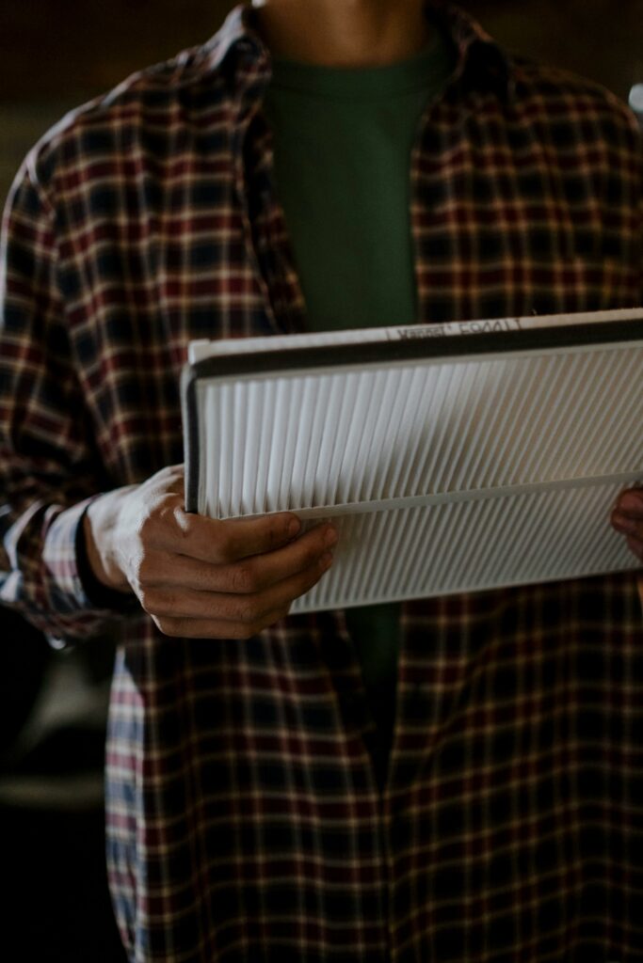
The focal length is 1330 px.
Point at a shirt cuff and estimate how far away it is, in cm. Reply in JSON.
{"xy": [78, 568], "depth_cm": 101.9}
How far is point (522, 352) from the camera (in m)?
0.787
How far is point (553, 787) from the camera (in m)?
1.144
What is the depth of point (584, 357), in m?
0.809
